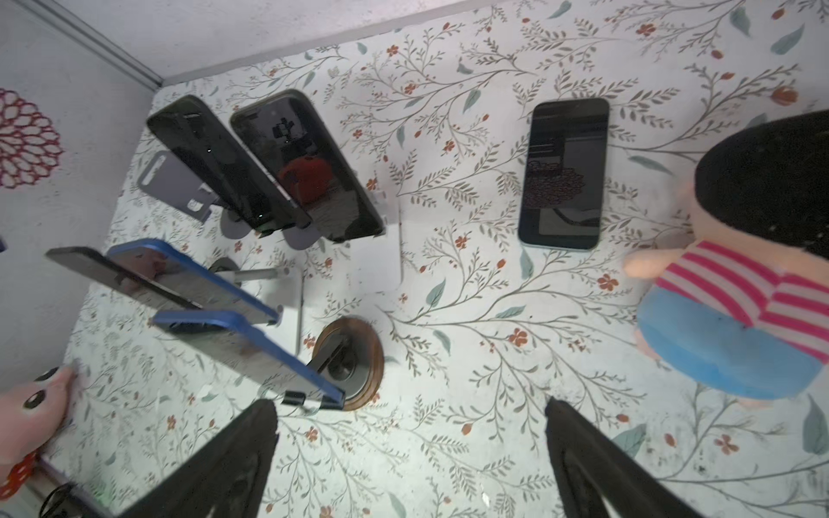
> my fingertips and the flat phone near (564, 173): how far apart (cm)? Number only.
27.2
